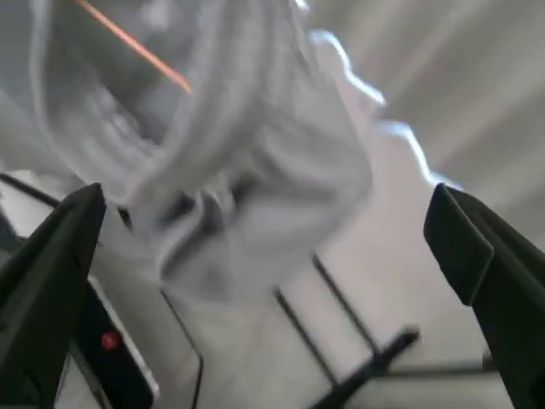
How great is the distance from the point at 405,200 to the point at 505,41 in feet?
1.595

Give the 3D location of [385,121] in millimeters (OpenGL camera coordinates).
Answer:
(352, 261, -1393)

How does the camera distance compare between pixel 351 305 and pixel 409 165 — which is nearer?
pixel 351 305

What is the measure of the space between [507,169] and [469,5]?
43.0 centimetres

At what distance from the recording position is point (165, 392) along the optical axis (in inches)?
28.33

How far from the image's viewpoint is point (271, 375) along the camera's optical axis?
1.028m

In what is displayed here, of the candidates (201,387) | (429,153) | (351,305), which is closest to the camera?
(201,387)

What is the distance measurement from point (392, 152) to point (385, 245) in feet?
1.026

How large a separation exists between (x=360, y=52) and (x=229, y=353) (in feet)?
3.260

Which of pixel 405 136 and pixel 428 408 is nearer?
pixel 428 408

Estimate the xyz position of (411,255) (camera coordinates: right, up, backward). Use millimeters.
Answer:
(392, -145, -1269)

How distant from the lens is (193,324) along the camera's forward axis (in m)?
1.023

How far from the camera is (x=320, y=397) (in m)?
1.038

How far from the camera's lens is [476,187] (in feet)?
4.232

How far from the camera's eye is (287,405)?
39.82 inches

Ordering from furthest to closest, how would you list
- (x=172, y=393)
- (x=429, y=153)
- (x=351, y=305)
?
(x=429, y=153), (x=351, y=305), (x=172, y=393)

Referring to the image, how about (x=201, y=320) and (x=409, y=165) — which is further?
(x=409, y=165)

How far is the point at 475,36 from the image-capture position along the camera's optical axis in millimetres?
1084

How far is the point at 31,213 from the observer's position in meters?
1.002

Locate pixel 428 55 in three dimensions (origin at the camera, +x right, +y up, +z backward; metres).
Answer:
(0.409, 0.397, -1.180)

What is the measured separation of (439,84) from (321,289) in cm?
64.9

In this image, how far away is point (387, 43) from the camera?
4.287 ft

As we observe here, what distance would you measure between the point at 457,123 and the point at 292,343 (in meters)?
0.757
